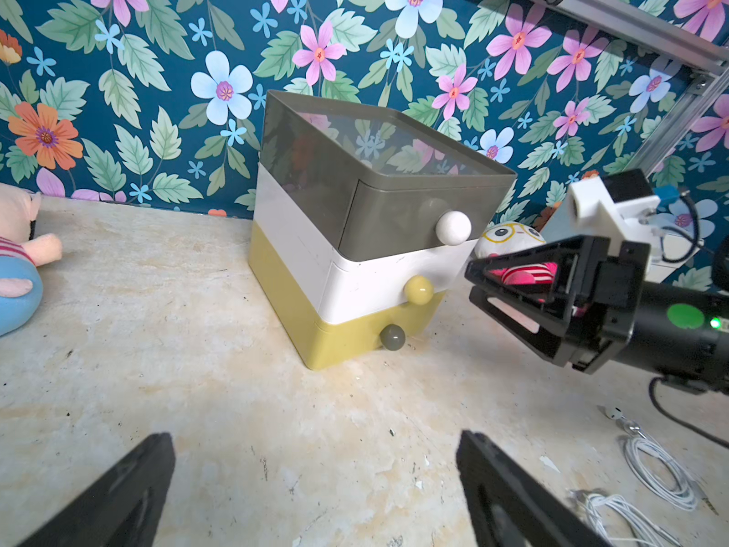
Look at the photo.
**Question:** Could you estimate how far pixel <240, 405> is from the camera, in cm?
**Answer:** ~27.8 centimetres

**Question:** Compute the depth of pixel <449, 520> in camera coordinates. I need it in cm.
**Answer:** ~27.5 centimetres

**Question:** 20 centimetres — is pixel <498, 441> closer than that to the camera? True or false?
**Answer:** False

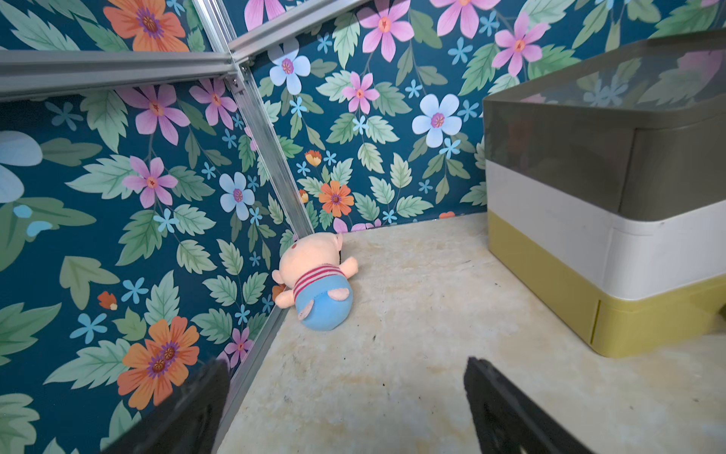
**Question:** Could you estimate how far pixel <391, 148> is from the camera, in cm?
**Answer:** ~52.9 centimetres

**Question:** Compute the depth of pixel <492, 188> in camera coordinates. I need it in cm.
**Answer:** ~34.2 centimetres

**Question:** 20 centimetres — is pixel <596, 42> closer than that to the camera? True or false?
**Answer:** False

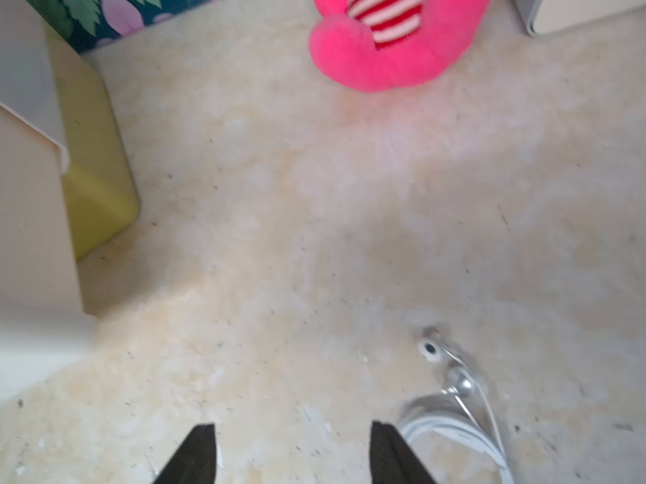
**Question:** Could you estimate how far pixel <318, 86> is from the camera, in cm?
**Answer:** ~29.8 centimetres

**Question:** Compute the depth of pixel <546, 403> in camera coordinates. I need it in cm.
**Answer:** ~19.5 centimetres

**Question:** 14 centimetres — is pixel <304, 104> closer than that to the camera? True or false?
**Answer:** False

